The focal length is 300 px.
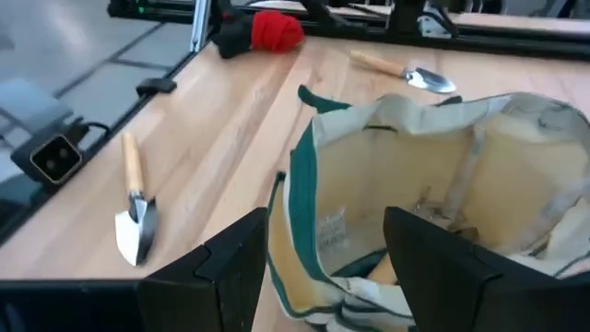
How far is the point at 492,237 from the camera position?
0.249 m

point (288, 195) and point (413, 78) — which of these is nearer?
point (288, 195)

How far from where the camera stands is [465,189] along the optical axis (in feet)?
0.868

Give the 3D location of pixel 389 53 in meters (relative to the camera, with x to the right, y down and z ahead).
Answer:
(0.167, -0.205, 0.532)

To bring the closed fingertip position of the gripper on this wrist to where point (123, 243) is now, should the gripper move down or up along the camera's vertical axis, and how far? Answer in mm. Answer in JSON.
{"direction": "down", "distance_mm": 55}

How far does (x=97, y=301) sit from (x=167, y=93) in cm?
48.0

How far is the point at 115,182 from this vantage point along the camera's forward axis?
1.127ft

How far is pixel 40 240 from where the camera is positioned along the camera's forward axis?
0.294m

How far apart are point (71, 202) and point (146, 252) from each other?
12.2 centimetres

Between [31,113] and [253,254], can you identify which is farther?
[31,113]

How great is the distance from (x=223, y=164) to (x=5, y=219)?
233mm

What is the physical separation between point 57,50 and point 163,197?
9.531 feet

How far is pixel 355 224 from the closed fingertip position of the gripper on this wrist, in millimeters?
186

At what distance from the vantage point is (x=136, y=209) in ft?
1.004

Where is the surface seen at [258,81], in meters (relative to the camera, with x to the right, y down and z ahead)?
(-0.060, -0.137, 0.478)

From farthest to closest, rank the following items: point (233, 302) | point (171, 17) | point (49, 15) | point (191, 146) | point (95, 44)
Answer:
1. point (49, 15)
2. point (95, 44)
3. point (171, 17)
4. point (191, 146)
5. point (233, 302)

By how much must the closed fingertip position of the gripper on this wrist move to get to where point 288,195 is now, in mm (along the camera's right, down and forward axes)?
(-15, -4, 44)

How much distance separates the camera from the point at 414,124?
0.711ft

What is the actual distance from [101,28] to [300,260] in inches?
131.64

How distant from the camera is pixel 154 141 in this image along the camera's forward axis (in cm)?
38.9

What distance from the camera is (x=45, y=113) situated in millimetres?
673

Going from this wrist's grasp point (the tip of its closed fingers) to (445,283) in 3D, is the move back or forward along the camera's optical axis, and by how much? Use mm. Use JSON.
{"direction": "back", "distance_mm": 40}

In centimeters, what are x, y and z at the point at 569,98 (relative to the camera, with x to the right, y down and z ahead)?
(39.6, -10.0, 42.8)

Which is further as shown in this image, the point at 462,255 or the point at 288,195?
the point at 288,195

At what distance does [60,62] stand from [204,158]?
2.664 meters

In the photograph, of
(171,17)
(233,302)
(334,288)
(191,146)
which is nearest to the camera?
(233,302)

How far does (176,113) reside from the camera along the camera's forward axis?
0.427 meters
